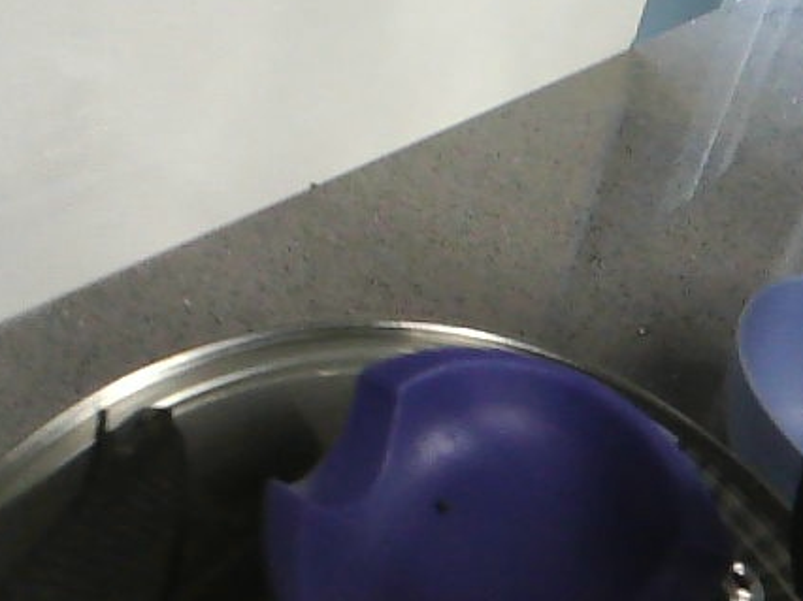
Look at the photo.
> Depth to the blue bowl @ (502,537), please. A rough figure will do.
Estimated at 5in.
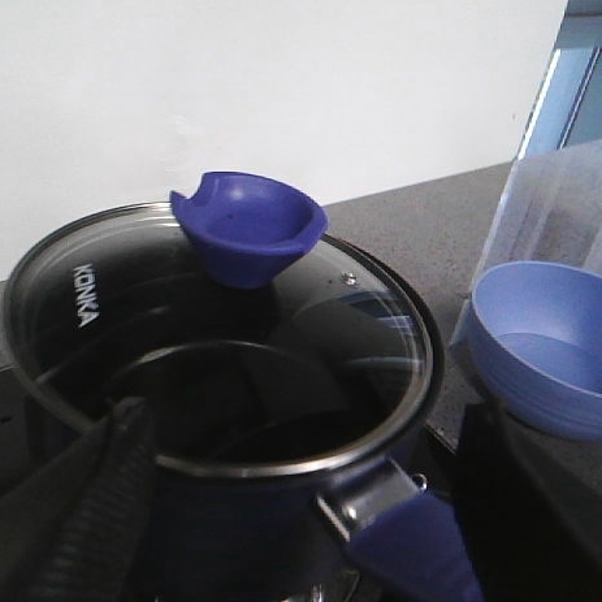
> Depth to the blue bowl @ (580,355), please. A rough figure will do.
Estimated at 19in.
